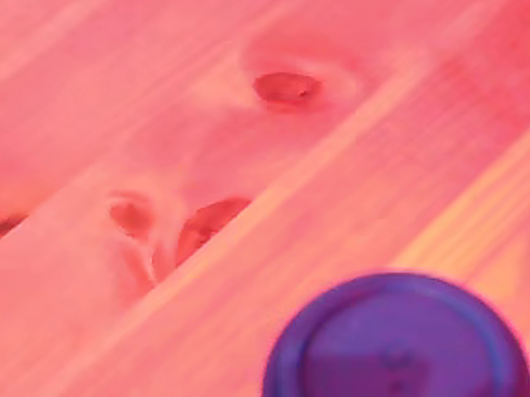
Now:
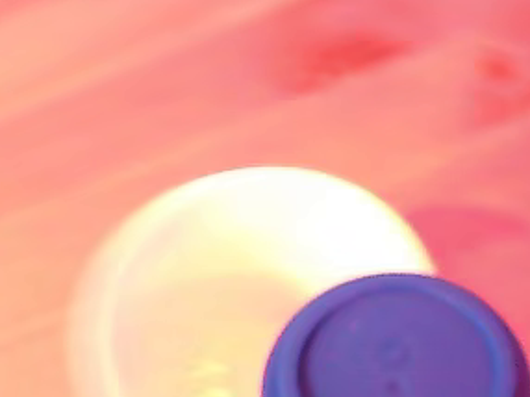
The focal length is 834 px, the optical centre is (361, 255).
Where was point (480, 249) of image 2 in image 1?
out of view
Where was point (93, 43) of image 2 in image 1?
out of view
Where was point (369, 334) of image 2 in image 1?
moved
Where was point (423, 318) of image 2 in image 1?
moved
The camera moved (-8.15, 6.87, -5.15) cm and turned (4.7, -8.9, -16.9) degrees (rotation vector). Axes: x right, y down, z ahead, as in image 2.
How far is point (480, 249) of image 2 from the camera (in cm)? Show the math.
Match in image 1: out of view, so can't triangulate
Depth by eye ≈ 29.5 cm
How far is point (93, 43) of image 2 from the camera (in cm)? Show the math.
Match in image 1: out of view, so can't triangulate
Depth by eye ≈ 34.2 cm
